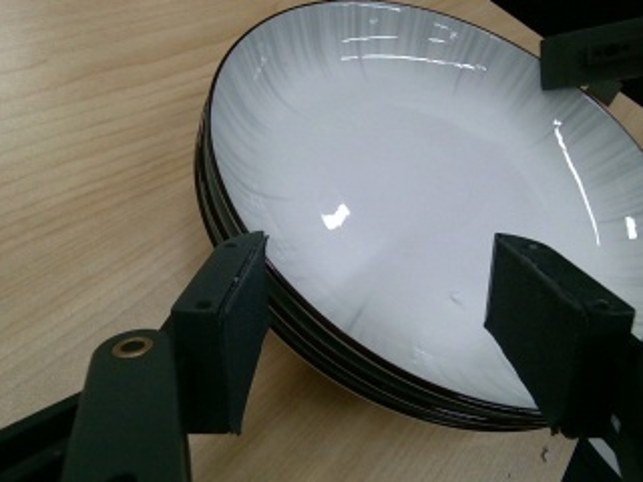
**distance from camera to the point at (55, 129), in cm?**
17.2

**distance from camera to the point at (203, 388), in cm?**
7.1

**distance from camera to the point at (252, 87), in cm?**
15.8

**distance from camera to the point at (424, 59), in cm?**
20.0

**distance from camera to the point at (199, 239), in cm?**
16.1

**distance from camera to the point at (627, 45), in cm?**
17.2

